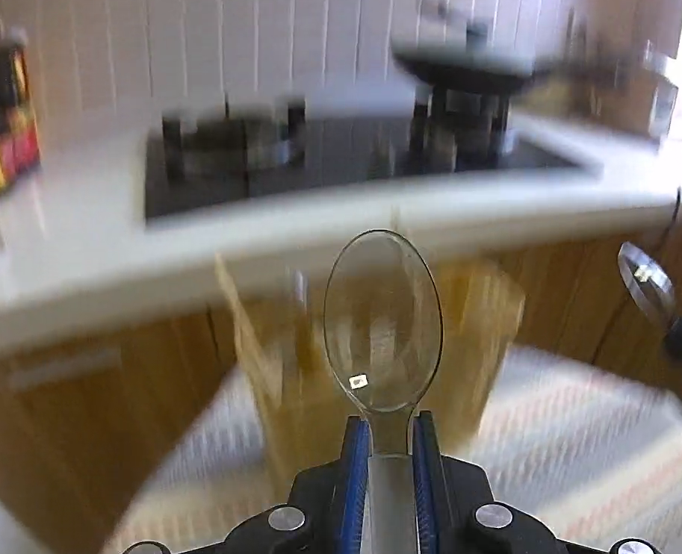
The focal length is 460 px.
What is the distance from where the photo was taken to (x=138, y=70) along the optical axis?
79.1 centimetres

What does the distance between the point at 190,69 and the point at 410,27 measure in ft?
1.64

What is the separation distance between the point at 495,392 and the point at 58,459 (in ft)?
1.75

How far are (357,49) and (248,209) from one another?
25.00 inches

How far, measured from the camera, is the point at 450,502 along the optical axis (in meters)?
0.08

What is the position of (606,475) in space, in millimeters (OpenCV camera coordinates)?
(235, 176, 332)

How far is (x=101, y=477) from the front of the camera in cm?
51.8

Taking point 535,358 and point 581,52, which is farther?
point 581,52

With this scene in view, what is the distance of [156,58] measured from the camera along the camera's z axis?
2.605 feet

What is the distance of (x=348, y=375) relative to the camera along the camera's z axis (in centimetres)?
13.4

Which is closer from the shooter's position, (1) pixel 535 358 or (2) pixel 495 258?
(1) pixel 535 358

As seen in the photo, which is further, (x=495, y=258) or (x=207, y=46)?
(x=207, y=46)

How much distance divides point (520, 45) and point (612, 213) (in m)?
0.70

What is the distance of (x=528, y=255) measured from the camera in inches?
24.44

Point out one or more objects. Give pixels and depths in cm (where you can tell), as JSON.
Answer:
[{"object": "clear plastic spoon", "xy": [384, 323]}, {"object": "dark wok", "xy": [468, 66], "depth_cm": 66.2}, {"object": "white counter", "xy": [274, 241], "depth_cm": 44.0}, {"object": "black hob", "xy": [349, 159], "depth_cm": 64.4}]

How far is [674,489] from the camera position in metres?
0.31

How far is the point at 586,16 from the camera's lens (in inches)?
42.00

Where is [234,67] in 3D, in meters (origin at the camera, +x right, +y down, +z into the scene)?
(-0.229, -0.436, 0.869)
